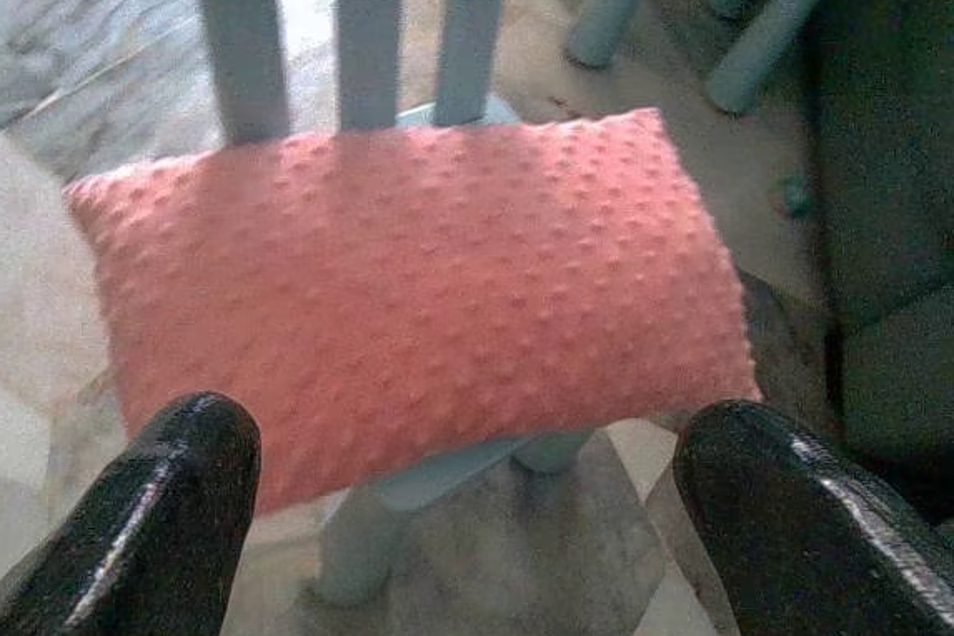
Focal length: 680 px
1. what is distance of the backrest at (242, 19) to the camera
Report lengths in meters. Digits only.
0.387
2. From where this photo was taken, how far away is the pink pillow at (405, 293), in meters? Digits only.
0.378
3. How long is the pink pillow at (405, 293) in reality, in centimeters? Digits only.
39.5
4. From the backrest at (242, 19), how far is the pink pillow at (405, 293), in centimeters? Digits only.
18.7
